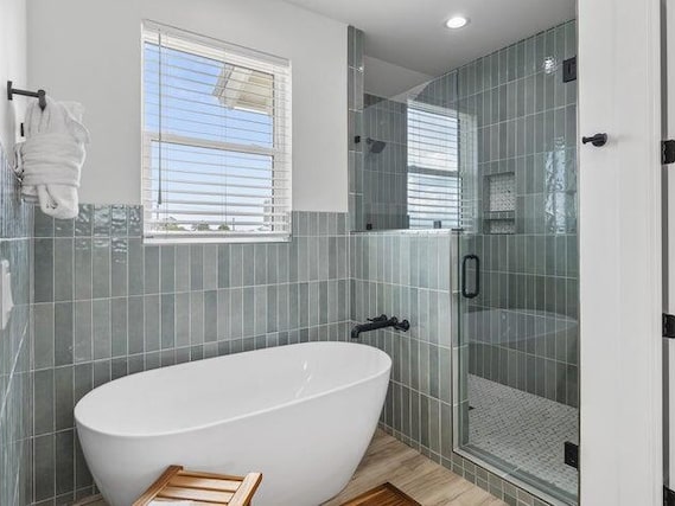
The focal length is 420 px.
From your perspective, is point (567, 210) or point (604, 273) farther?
point (567, 210)

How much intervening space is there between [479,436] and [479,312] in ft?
2.26

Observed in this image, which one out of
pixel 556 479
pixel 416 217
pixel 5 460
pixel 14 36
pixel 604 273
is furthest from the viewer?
pixel 416 217

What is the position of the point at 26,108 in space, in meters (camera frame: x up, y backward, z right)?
(0.46, -1.36, -1.00)

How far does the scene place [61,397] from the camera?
202 centimetres

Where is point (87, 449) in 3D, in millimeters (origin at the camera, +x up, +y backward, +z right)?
(-739, -1588, -938)

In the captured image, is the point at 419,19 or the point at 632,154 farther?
the point at 419,19

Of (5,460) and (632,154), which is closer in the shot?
(5,460)

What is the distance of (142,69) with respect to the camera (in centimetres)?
222

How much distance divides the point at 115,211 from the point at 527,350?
240cm

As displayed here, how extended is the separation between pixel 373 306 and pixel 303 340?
0.52 meters

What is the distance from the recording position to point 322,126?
2.82 metres

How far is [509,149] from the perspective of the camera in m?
2.54

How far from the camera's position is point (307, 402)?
174 cm

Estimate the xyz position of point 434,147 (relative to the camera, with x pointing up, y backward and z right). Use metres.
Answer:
(0.72, -2.82, 0.67)

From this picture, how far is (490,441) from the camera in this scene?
2.28 m

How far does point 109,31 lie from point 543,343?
2.84 m

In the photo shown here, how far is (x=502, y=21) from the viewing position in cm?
278

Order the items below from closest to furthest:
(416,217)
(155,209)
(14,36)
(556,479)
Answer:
(14,36) < (556,479) < (155,209) < (416,217)

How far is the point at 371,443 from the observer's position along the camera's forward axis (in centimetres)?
259

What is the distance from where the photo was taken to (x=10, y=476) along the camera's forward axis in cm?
103

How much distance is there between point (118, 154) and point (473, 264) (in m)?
1.99

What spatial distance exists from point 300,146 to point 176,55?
34.1 inches
